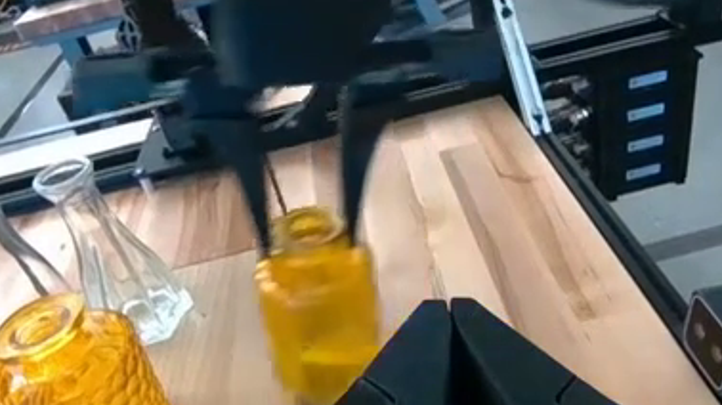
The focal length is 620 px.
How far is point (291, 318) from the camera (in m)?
0.298
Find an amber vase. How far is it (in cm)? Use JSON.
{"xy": [77, 388], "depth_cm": 30.3}
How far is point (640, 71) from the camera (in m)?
0.715
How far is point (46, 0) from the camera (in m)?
1.634
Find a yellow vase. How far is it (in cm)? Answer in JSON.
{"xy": [314, 281], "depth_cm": 29.1}
